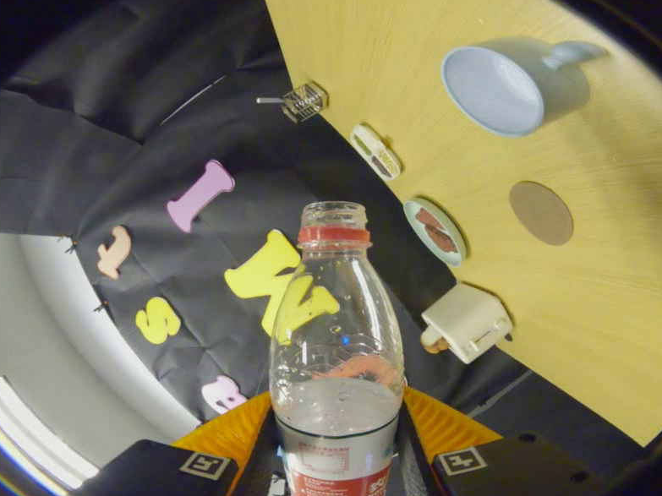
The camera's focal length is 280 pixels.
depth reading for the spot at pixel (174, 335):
38.3 inches.
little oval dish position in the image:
(375, 151)
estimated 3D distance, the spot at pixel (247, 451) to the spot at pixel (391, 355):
2.8 inches.
